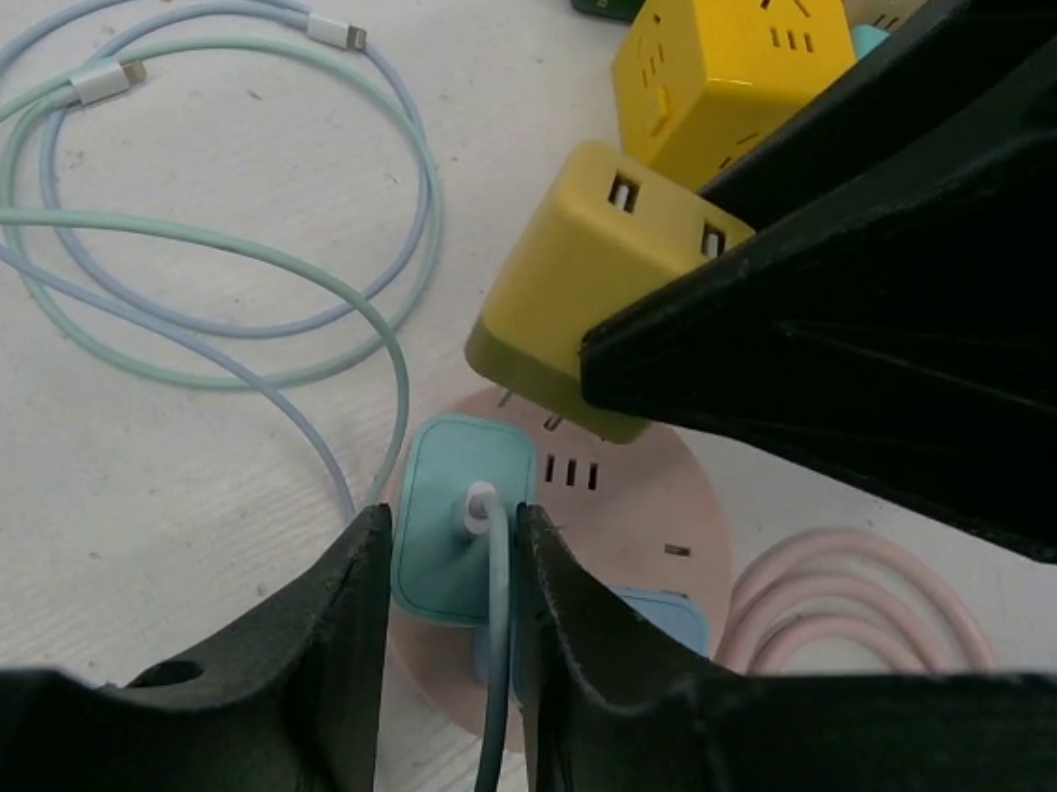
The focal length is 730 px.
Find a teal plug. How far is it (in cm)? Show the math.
Position in the image: (441, 565)
Edges: (440, 623), (482, 420)
Size in pixels = √((482 - 440)² + (623 - 420)²) = 207 px
Real size ≈ 4.2 cm
Depth = focal length × real size / size in pixels = 730 × 4.2 / 207 = 14.8 cm
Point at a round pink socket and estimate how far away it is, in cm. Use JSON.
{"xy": [637, 512], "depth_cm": 20.3}
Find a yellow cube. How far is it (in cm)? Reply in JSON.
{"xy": [736, 38], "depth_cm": 22.4}
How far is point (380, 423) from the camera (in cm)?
22.1
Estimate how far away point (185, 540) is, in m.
0.198
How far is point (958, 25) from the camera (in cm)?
10.6
